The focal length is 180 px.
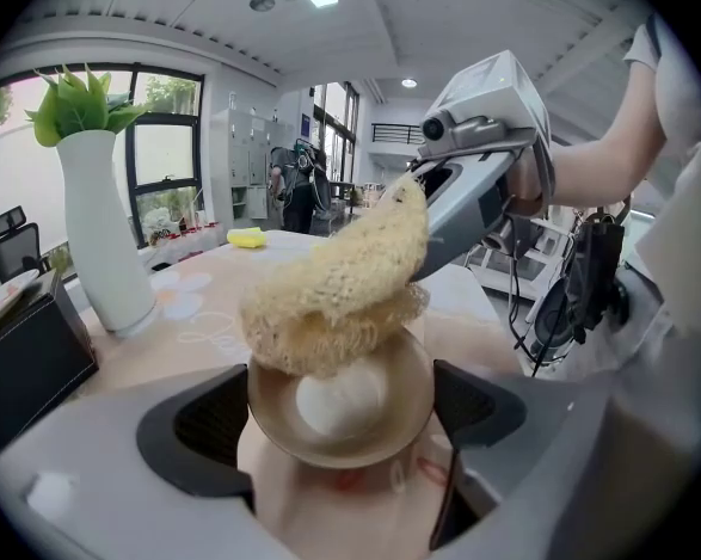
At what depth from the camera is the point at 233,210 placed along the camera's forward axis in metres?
1.94

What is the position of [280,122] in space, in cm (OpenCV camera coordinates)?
(-101.7, -233.7, 202.1)

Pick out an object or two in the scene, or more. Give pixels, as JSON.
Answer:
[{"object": "small brown bowl", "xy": [324, 448]}]

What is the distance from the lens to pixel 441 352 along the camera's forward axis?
0.580 feet

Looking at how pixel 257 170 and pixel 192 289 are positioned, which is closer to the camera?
pixel 192 289

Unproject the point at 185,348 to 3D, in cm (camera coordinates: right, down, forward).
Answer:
(-16.9, 7.2, 13.8)

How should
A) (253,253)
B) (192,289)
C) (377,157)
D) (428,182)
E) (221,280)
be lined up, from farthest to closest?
(377,157) → (253,253) → (221,280) → (192,289) → (428,182)

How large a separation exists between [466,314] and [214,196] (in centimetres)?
273.7

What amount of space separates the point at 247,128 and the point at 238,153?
1.205 ft

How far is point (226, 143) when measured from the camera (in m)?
1.47

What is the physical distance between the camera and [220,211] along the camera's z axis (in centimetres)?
189.8

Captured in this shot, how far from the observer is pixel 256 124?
1670 millimetres

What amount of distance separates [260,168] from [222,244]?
3.696 ft

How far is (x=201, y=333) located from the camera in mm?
159

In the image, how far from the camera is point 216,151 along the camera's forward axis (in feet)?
5.07

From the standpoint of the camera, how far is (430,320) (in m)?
0.23

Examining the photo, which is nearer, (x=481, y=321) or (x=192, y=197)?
(x=481, y=321)

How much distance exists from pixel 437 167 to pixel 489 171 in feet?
0.15
